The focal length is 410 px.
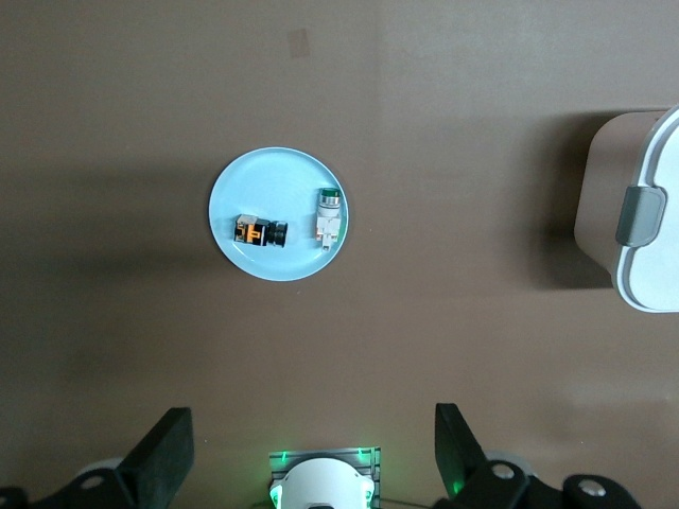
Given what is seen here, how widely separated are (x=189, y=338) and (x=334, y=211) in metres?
0.31

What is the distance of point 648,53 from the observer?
51.0 cm

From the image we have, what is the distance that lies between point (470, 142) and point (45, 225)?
1.921 ft

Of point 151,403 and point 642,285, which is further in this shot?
point 151,403

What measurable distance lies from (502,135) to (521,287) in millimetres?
231

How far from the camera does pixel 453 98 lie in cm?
52.0

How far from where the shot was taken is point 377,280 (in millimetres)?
609

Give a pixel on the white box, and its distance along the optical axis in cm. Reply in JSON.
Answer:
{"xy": [649, 223], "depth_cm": 42.7}

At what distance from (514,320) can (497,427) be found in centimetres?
21.5

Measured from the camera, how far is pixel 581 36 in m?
0.50

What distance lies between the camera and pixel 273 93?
0.51 meters

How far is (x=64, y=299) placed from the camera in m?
0.60

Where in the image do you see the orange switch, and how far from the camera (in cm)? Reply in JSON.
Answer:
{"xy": [262, 232], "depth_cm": 53.5}

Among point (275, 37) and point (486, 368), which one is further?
point (486, 368)

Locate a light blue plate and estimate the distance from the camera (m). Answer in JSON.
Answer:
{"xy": [278, 180], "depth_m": 0.548}

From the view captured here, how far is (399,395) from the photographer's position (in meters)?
0.69

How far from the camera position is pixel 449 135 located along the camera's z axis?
1.761 ft

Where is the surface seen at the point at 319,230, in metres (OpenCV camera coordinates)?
(-0.030, -0.037, 0.539)

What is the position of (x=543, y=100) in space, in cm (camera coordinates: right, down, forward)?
(25.8, -20.5, 52.5)

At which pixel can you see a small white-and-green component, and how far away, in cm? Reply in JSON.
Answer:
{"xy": [327, 217], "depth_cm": 53.5}

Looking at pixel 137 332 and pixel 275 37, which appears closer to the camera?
pixel 275 37
